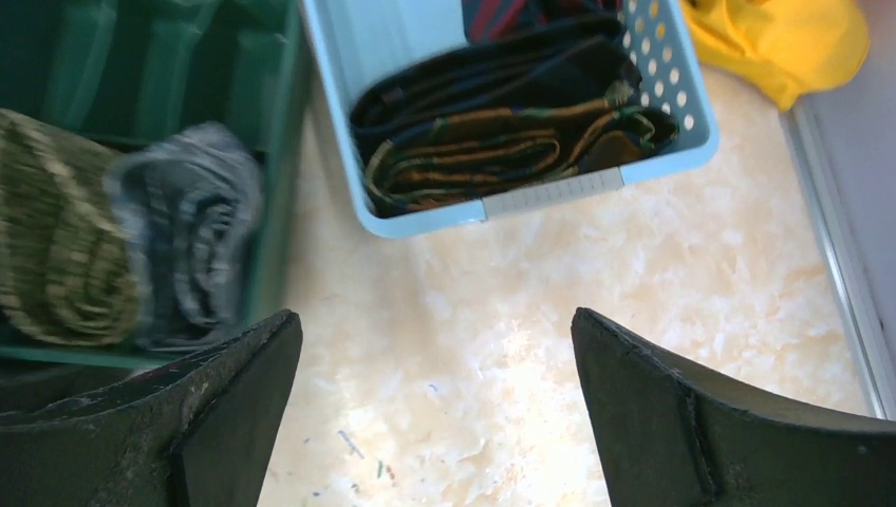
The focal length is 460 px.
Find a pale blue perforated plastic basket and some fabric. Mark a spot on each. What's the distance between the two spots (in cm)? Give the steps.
Pale blue perforated plastic basket: pixel (374, 36), depth ≈ 33.6 cm
Fabric: pixel (67, 280), depth ≈ 24.2 cm
Offset across the image ≈ 23.1 cm
Depth offset = 33.6 - 24.2 = 9.4 cm
Distance = sqrt(offset across the image^2 + depth offset^2) = sqrt(23.1^2 + 9.4^2) = 24.9 cm
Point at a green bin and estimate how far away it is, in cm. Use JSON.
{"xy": [126, 69], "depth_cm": 31.5}
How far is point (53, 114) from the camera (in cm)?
30.6
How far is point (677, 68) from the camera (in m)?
0.270
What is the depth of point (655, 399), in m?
0.092
